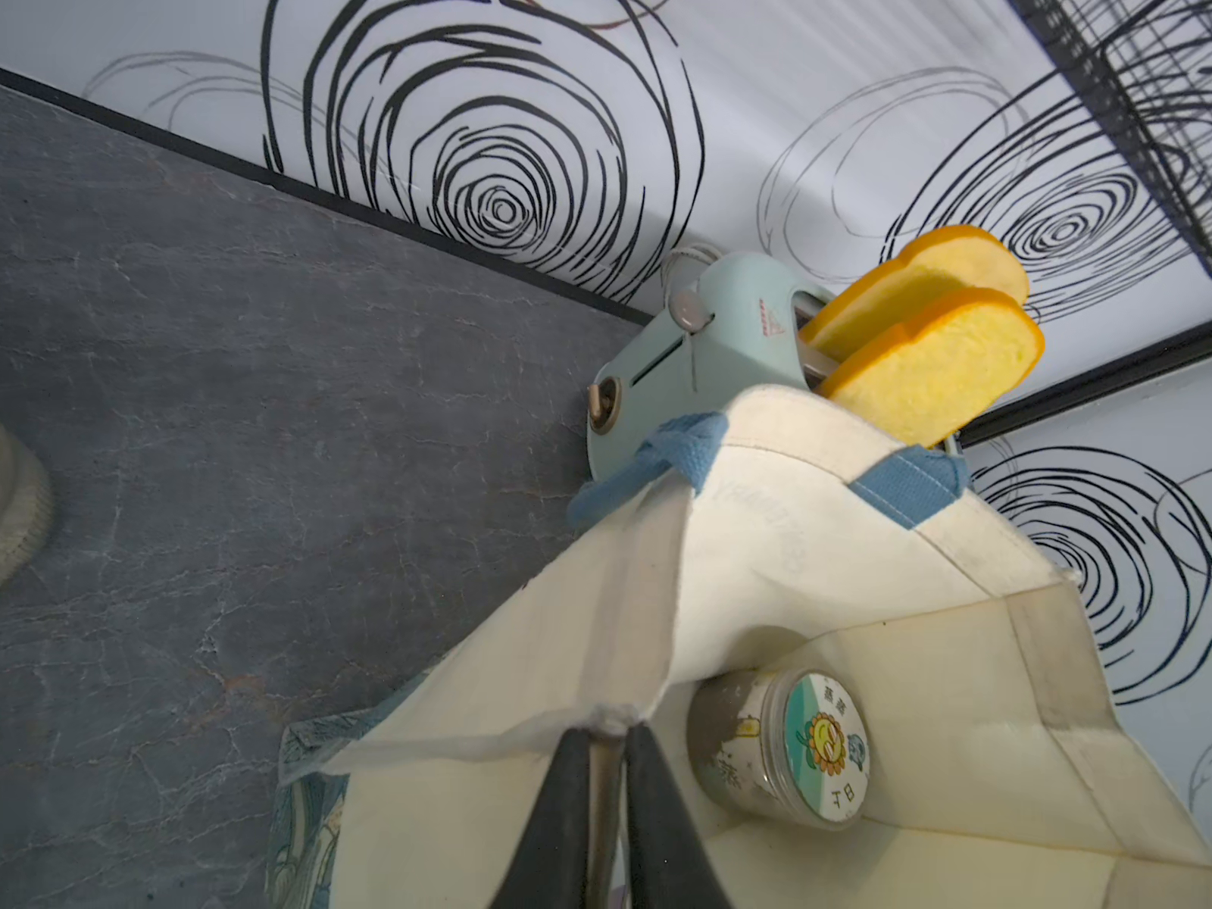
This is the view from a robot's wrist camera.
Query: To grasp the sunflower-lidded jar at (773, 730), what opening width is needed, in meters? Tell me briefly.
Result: The real-world width of the sunflower-lidded jar at (773, 730) is close to 0.108 meters.
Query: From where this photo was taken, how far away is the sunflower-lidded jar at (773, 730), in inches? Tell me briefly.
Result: The depth of the sunflower-lidded jar at (773, 730) is 11.9 inches.
